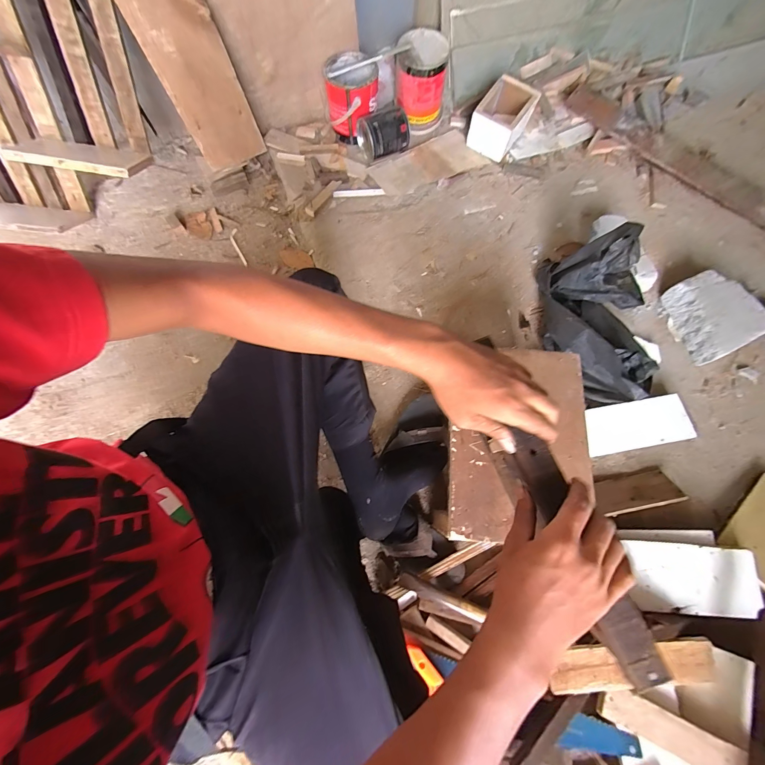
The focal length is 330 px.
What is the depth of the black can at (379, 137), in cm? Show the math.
Endpoints: (357, 142), (408, 125)
Real span ≈ 15.8 cm
Apparent span = √((408 − 357)² + (142 − 125)²) = 54 px
Depth = focal length × real span / apparent span = 330 × 15.8 / 54 = 96.6 cm
